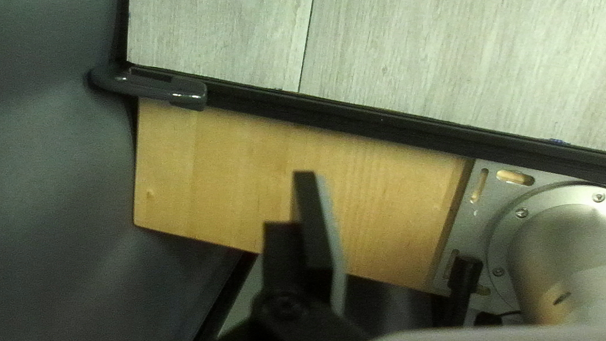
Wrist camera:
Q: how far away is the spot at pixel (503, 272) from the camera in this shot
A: 52.3 cm
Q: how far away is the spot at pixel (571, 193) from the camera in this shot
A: 47.6 cm
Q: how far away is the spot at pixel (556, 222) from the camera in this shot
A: 45.4 cm
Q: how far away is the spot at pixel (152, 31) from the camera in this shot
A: 51.5 cm
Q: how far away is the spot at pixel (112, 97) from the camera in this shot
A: 51.7 cm
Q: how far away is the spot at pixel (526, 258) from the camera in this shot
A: 45.6 cm
